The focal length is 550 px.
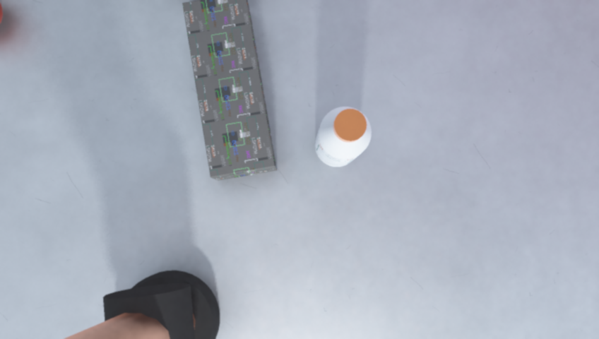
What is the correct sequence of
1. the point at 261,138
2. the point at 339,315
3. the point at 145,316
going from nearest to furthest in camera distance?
the point at 145,316, the point at 261,138, the point at 339,315

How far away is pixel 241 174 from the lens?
2.021 ft

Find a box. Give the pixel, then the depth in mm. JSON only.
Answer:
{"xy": [229, 88], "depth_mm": 598}

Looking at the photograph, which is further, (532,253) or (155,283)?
(532,253)

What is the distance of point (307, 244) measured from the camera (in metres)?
0.649

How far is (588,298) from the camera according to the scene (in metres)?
0.648

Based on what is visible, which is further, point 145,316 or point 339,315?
point 339,315

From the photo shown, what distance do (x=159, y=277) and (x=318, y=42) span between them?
0.334 meters

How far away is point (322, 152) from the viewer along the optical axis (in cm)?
58.8

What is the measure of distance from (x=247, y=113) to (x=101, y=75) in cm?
20.1

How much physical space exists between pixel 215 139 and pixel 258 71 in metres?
0.089

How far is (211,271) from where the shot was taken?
0.646m

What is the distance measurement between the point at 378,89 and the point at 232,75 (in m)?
0.182

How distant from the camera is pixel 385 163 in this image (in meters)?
0.657

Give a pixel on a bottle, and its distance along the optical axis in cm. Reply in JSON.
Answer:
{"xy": [342, 136], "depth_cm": 49.8}

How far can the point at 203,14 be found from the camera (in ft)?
1.982

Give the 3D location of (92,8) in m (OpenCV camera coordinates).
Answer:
(-0.252, -0.196, 0.667)

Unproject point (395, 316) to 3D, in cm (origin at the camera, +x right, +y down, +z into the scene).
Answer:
(11.3, 17.4, 64.4)

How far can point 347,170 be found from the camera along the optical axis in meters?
0.656
